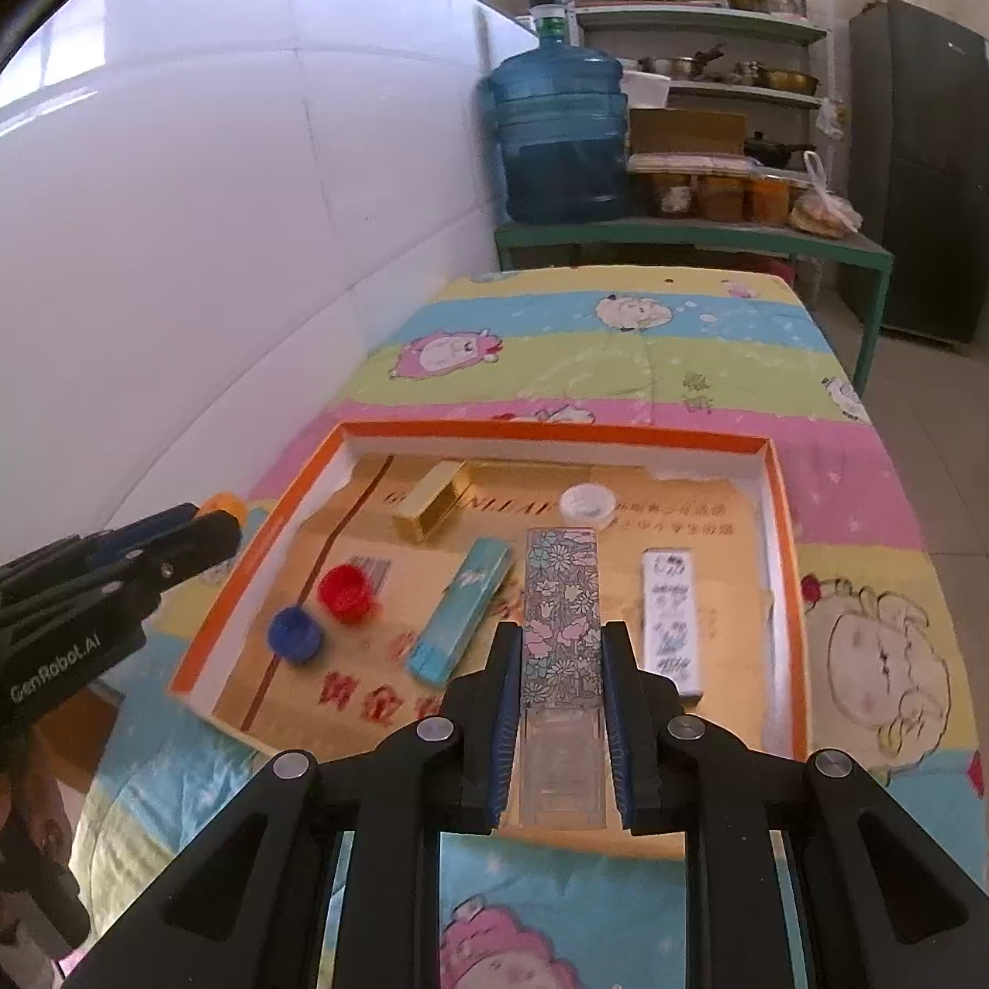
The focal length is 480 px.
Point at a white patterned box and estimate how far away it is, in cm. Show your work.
Position in the image: (671, 622)
Edge pixels: (641, 628), (698, 625)
Size in pixels = √((698 - 641)² + (628 - 625)²) = 57 px
Actual size ≈ 2.6 cm
Depth = focal length · actual size / size in pixels = 480 · 2.6 / 57 = 21.9 cm
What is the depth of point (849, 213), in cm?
70.5
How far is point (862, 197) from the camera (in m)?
1.327
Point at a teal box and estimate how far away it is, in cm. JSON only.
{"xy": [462, 610], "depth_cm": 22.5}
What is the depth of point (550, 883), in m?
0.146
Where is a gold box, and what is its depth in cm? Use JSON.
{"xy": [432, 499], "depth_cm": 27.4}
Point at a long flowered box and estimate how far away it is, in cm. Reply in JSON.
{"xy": [563, 602], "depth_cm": 12.2}
